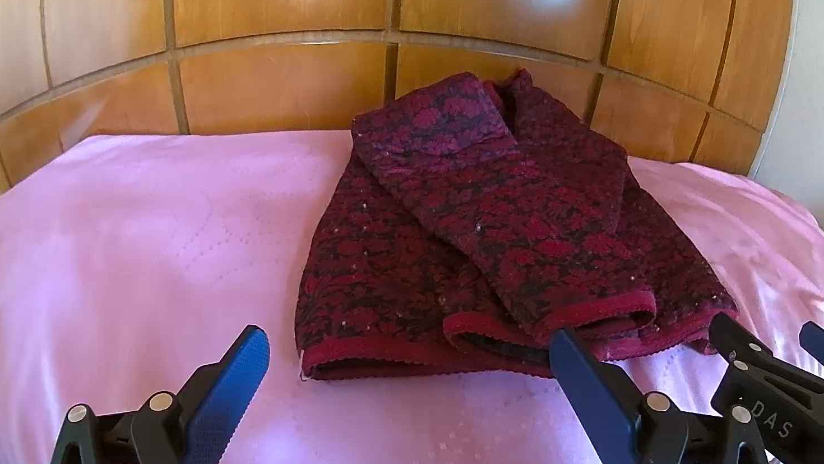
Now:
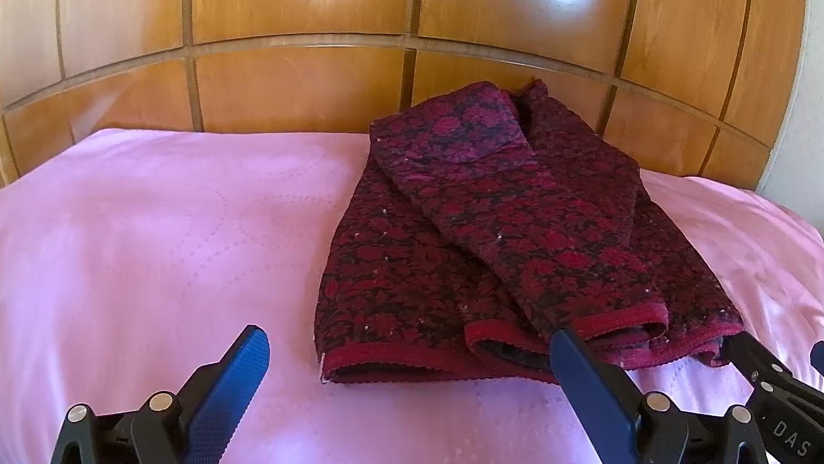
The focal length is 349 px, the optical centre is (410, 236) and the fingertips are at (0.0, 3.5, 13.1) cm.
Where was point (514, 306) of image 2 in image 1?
[494, 297]
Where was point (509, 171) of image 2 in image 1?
[492, 161]
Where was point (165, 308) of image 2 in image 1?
[153, 308]
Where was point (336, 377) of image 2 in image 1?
[317, 374]
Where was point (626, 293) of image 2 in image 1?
[611, 281]
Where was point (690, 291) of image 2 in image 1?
[682, 277]
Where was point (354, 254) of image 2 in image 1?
[333, 249]
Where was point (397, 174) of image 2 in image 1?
[378, 169]
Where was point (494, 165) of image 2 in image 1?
[476, 155]
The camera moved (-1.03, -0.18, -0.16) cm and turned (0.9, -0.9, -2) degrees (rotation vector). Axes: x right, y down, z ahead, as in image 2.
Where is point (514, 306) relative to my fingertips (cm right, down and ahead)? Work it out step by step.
Match in image 1: (494, 297)
Lens distortion: too large to triangulate
Depth ≈ 20.6 cm
Right of the camera ≈ 6.4 cm
Down from the camera ≈ 4.3 cm
From the fingertips = (right, down, depth) − fingertips = (6.4, 4.3, 20.6) − (0.0, 3.5, 13.1) = (6.4, 0.8, 7.5) cm
Between the fingers? no
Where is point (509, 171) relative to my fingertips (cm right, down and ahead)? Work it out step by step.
Match in image 1: (492, 161)
Lens distortion: small
Corrected for the turn = (492, 161) rotated by (-0.9, 0.9, 2) degrees = (500, 169)
Parallax in x = 500 − 509 = -9 px, too small to triangulate
Depth ≈ 32.8 cm
Right of the camera ≈ 9.7 cm
Down from the camera ≈ -6.3 cm
From the fingertips = (right, down, depth) − fingertips = (9.7, -6.3, 32.8) − (0.0, 3.5, 13.1) = (9.7, -9.8, 19.7) cm
Between the fingers? no
